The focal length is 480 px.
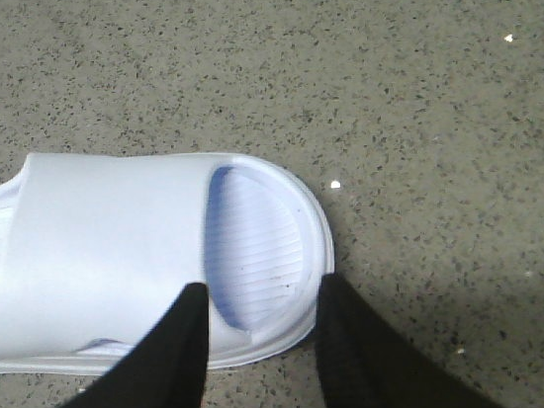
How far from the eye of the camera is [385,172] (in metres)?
0.230

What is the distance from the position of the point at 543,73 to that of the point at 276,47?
139 mm

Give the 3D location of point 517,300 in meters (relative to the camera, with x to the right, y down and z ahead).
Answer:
(0.095, 0.037, 0.193)

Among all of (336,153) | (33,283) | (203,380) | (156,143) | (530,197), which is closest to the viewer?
(203,380)

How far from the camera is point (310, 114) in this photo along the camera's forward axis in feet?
0.834

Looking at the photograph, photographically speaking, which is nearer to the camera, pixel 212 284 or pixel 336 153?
pixel 212 284

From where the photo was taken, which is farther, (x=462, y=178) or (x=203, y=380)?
(x=462, y=178)

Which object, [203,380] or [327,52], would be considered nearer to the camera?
[203,380]

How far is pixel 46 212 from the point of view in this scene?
0.629 ft

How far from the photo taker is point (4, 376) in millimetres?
224

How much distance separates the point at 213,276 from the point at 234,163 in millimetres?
55

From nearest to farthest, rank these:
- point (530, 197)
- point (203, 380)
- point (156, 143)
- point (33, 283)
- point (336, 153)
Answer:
point (203, 380) → point (33, 283) → point (530, 197) → point (336, 153) → point (156, 143)

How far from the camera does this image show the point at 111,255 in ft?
0.605

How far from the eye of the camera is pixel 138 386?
0.073 metres

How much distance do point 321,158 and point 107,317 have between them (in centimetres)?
12.3

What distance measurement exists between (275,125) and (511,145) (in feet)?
0.371

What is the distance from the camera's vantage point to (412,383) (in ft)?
0.236

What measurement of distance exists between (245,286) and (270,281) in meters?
0.010

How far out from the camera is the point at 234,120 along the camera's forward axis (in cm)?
26.3

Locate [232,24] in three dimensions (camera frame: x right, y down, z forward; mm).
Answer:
(-24, -112, 296)

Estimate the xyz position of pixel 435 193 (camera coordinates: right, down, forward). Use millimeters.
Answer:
(74, -5, 220)

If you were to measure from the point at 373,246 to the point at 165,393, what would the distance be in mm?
157

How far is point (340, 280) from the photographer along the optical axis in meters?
0.111
